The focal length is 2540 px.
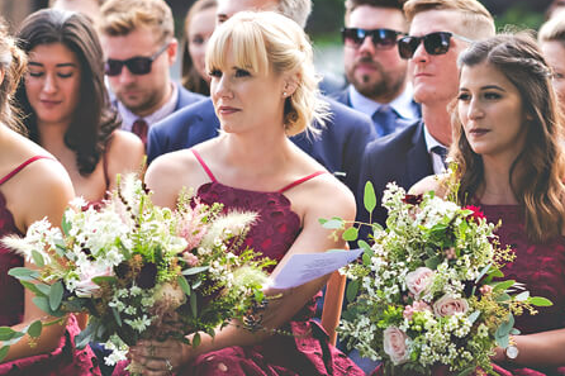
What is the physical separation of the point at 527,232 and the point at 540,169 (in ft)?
0.83

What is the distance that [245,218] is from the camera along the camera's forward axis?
7.28 metres

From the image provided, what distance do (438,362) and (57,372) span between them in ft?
4.69

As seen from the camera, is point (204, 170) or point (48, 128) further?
point (48, 128)

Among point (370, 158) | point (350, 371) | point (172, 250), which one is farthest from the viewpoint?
point (370, 158)

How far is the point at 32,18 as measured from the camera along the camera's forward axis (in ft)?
32.3

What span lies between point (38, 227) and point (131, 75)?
13.9 ft

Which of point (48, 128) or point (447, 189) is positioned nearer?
point (447, 189)

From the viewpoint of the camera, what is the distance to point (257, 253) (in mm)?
7753

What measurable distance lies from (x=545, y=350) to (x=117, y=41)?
410 centimetres

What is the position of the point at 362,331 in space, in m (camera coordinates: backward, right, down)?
(-7.36, 0.23, 0.41)

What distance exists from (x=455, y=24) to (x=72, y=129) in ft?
5.06

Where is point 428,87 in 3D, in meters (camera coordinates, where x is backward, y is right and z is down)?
(-9.89, 0.57, -0.39)

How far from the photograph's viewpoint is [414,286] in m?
7.11

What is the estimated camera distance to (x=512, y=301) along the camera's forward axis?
24.0ft

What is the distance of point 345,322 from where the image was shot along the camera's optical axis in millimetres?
7402

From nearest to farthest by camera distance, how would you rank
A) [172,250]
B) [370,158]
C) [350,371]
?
[172,250]
[350,371]
[370,158]

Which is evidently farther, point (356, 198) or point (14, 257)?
point (356, 198)

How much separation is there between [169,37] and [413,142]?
227 centimetres

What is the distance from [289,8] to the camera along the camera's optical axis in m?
10.6

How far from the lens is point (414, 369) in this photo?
23.9 feet

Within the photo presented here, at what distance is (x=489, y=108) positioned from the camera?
325 inches

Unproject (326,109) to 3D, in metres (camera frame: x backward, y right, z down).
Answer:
(-9.88, 0.17, -0.31)
